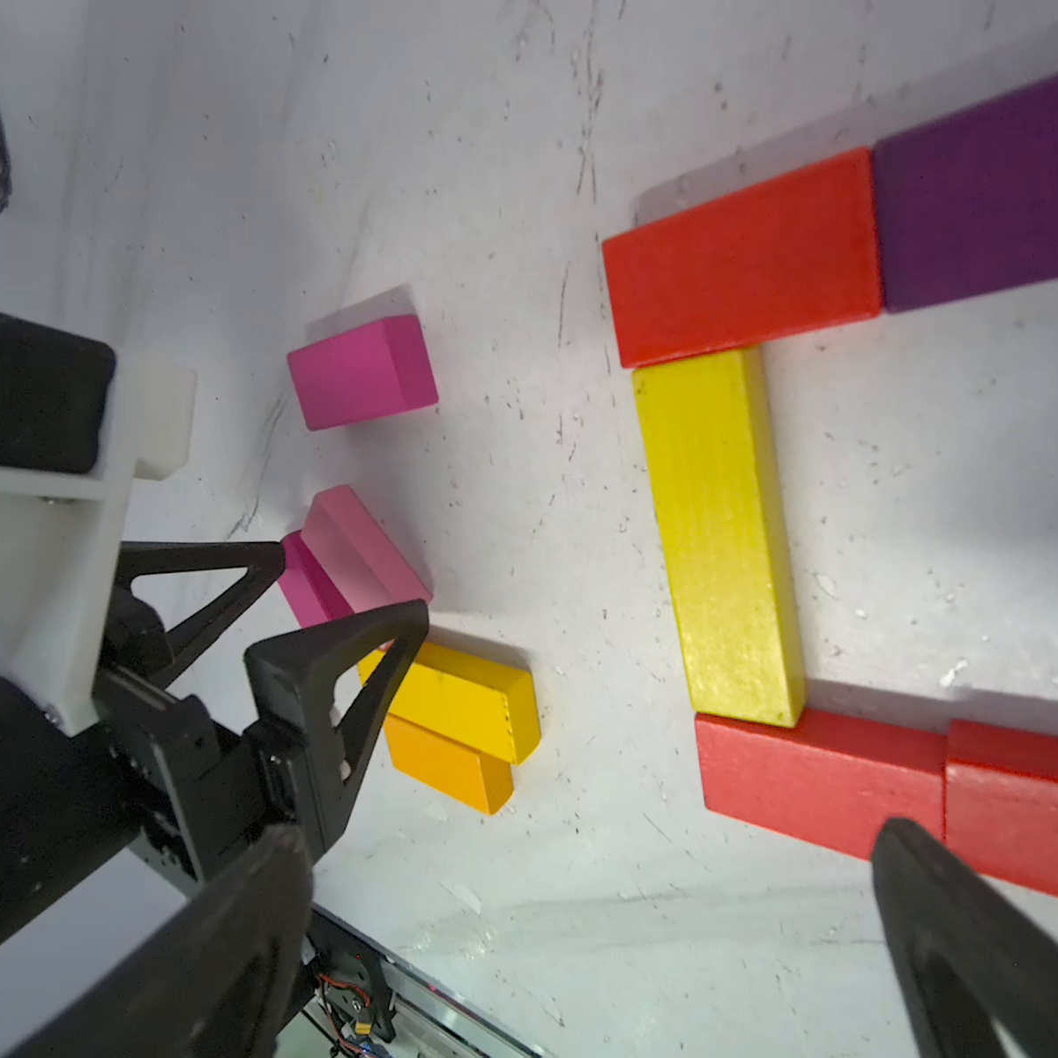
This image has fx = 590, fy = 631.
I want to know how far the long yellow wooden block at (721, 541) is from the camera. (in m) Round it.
0.15 m
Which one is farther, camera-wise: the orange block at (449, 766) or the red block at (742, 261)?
The orange block
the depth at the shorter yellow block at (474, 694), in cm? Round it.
22 cm
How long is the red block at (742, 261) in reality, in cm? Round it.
6 cm
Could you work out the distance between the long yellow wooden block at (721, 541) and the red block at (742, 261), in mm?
60 mm
